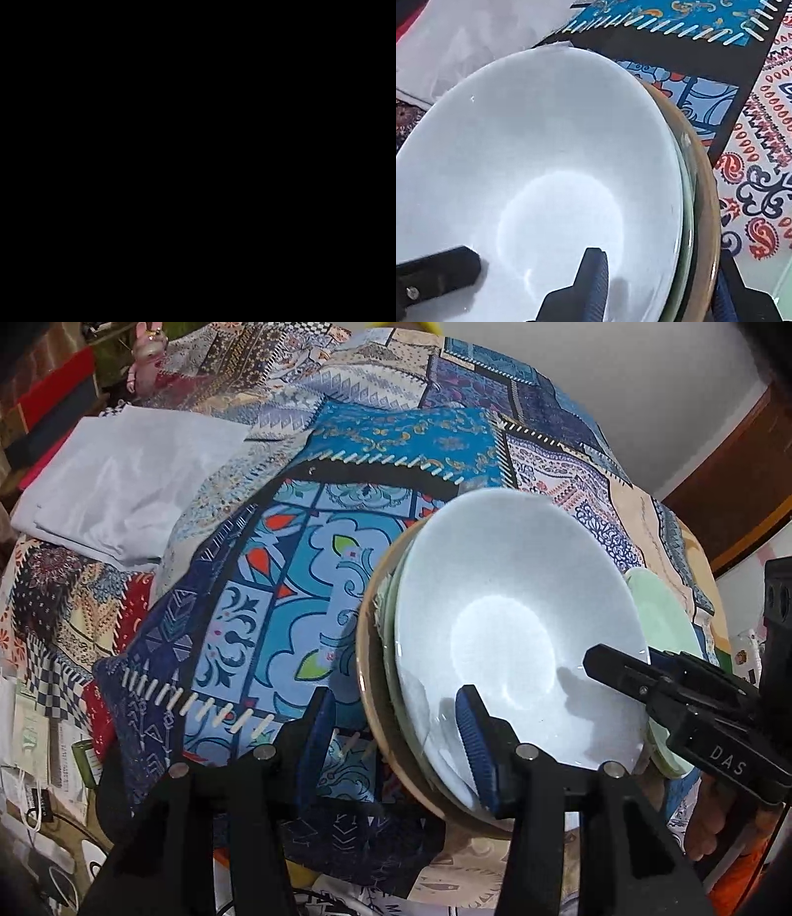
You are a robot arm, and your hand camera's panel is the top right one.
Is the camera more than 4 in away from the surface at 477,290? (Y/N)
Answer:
Y.
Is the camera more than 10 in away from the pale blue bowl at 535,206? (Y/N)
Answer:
N.
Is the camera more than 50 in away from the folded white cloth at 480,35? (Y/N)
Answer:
N.
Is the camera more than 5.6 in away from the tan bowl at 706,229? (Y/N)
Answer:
N.
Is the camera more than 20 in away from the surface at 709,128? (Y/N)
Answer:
N.
